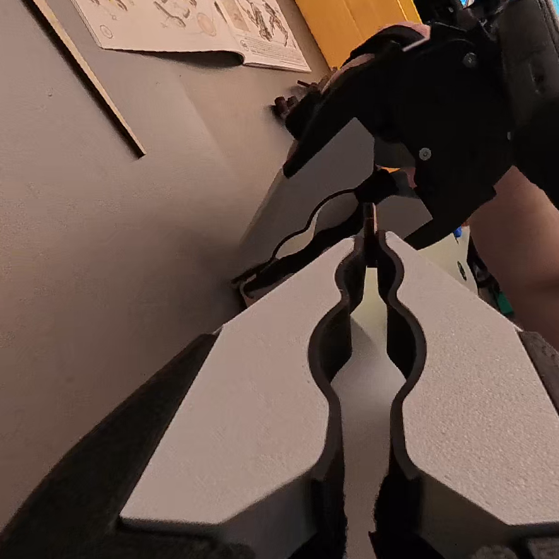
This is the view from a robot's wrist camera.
How far is the long thin wooden strip at pixel 54,24 from where the picture was taken?
[1] 0.117 m
[2] 0.058 m
[3] 0.236 m

3

Given 1 m, is pixel 260,86 nearer the camera than that?
[1] Yes
[2] No

1

the depth at pixel 293,266?
[1] 0.447 m
[2] 0.256 m

2

Judging from the image, how far is pixel 17,176 from the long thin wooden strip at pixel 54,24?
[1] 0.046 m
[2] 0.026 m
[3] 0.082 m

3

